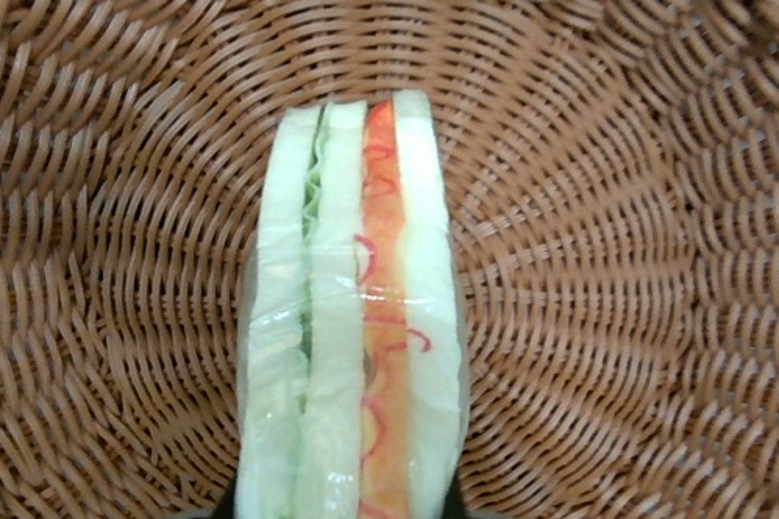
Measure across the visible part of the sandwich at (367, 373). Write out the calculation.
Actual span ≈ 5.1 cm
Edge pixels: (239, 370), (465, 376)
Span in pixels = √((465 - 239)² + (376 - 370)²) = 226 px
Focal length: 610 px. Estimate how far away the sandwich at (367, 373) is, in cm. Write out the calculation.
Distance = focal length · actual span / span in pixels = 610 · 5.1 / 226 = 13.8 cm
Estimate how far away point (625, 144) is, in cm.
20.8
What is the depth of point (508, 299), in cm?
21.6
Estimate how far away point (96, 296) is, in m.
0.216
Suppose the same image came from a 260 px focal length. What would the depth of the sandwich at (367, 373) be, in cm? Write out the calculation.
Distance = focal length · actual span / span in pixels = 260 · 5.1 / 226 = 5.9 cm
